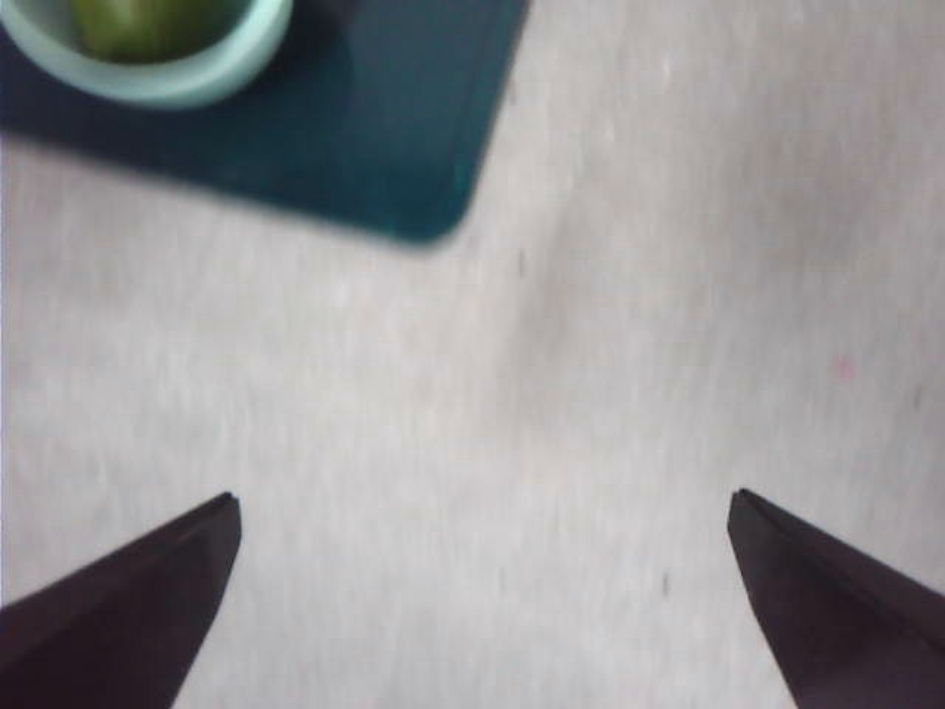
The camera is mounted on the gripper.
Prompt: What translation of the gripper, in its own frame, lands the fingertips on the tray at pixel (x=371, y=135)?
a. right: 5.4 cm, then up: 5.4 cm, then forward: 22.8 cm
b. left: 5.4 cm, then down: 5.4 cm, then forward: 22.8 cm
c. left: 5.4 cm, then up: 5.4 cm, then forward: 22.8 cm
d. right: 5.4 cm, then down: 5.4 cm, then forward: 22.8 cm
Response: c

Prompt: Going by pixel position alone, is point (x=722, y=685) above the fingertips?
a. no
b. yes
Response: a

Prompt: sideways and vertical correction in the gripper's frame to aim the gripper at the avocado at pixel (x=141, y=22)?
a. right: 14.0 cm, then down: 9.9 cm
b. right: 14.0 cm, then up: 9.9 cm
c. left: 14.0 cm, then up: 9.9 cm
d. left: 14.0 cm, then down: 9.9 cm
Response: c

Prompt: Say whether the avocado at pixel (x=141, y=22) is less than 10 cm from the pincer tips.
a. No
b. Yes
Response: a

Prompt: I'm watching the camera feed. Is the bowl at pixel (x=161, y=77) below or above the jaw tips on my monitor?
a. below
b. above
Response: b

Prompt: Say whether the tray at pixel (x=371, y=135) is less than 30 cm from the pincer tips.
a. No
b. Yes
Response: b

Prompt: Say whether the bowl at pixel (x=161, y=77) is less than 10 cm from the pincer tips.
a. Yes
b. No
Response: b

